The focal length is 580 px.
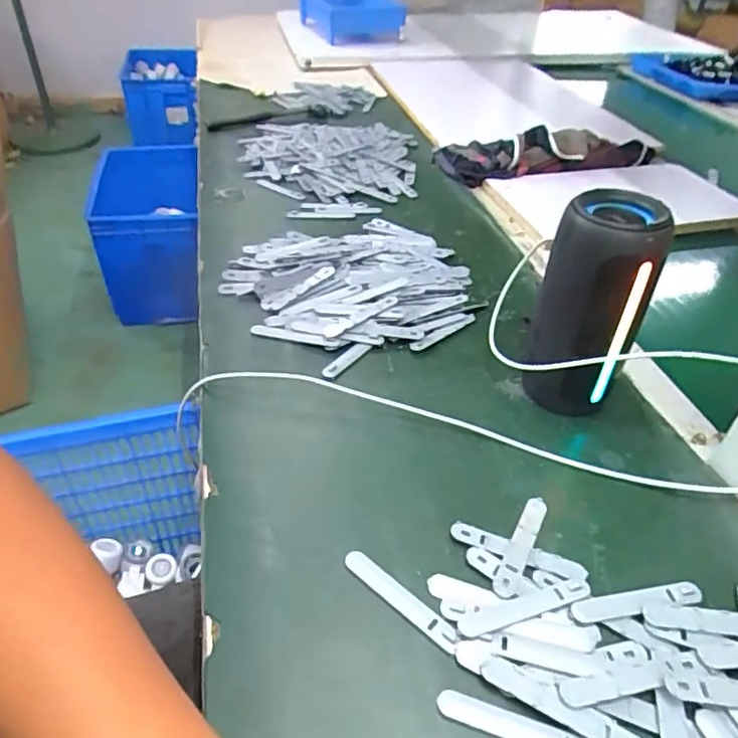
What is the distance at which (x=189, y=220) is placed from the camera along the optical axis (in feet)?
5.193

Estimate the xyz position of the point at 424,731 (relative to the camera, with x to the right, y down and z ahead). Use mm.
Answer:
(32, 206, 329)

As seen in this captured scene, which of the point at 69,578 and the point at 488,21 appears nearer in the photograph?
the point at 69,578

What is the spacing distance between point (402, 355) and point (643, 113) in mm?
1164

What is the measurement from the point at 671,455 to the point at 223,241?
21.93 inches

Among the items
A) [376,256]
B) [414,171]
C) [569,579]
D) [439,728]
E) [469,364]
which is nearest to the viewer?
[439,728]

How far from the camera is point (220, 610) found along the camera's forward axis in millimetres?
375

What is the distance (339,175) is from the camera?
90.8cm

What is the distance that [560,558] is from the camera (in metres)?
0.408

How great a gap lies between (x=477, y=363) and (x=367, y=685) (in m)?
0.318

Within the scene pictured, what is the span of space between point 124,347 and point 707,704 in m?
1.715

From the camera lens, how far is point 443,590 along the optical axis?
38.8 cm

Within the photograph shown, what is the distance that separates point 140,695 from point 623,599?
30.2 centimetres

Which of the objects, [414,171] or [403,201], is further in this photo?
[414,171]

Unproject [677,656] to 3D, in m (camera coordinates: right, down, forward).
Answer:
(0.190, 0.177, 0.357)

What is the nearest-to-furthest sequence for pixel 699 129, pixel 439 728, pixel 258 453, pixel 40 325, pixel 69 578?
pixel 69 578 < pixel 439 728 < pixel 258 453 < pixel 699 129 < pixel 40 325

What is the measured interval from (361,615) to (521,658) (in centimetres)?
10.2

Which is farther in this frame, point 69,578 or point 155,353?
point 155,353

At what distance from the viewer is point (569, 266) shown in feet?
1.508

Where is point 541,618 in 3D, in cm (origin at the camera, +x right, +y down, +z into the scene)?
(11.1, 16.1, 37.3)

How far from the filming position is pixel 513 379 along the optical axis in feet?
1.842

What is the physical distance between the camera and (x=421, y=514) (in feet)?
1.431

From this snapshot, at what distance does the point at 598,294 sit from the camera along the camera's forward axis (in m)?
0.448
